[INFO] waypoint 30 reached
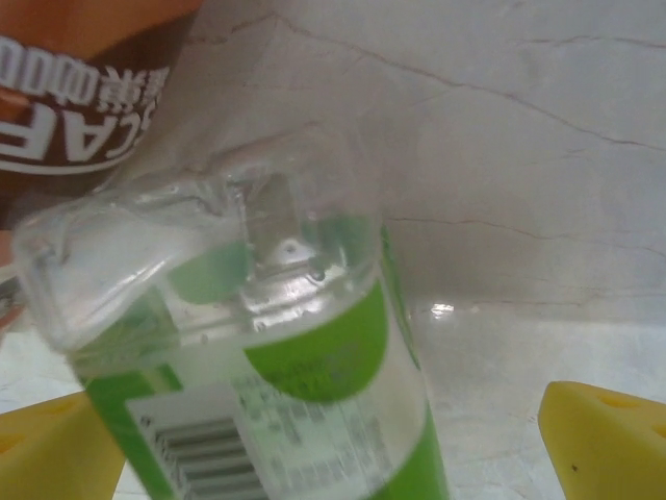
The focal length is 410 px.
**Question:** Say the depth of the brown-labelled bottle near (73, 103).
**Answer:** 60 mm

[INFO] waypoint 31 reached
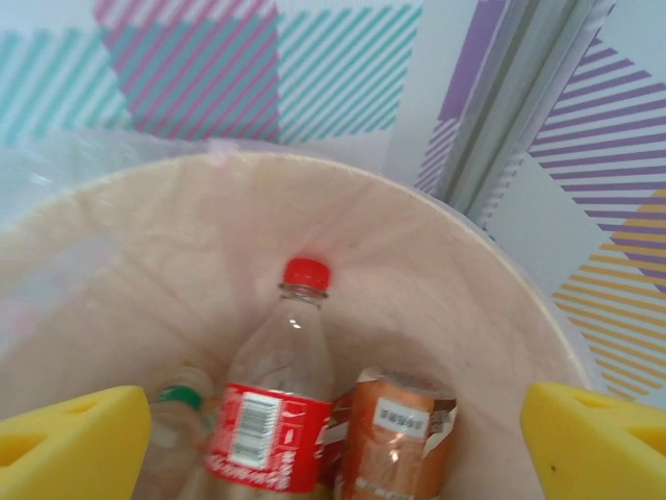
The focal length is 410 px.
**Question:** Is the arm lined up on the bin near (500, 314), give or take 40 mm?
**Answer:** no

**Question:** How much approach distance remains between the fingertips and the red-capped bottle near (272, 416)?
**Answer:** 82 mm

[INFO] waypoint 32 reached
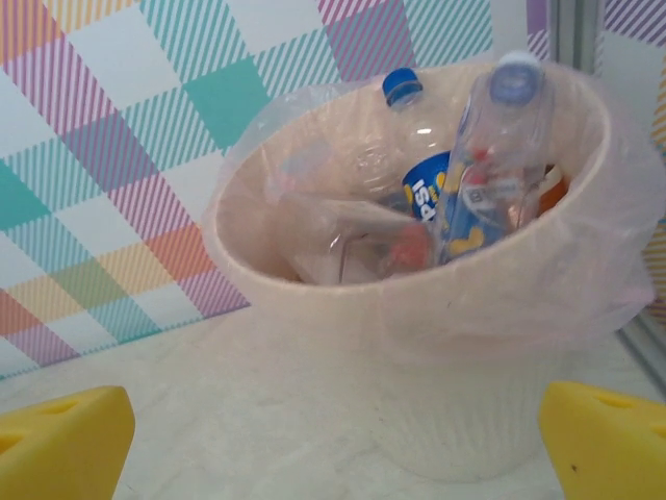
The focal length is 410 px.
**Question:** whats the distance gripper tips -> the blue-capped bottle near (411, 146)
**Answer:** 312 mm

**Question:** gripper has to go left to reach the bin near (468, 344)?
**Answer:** no

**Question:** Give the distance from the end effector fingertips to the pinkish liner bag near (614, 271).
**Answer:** 154 mm

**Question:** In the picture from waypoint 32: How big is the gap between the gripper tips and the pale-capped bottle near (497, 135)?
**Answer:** 256 mm

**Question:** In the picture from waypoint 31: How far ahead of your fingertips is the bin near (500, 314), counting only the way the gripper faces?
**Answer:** 87 mm

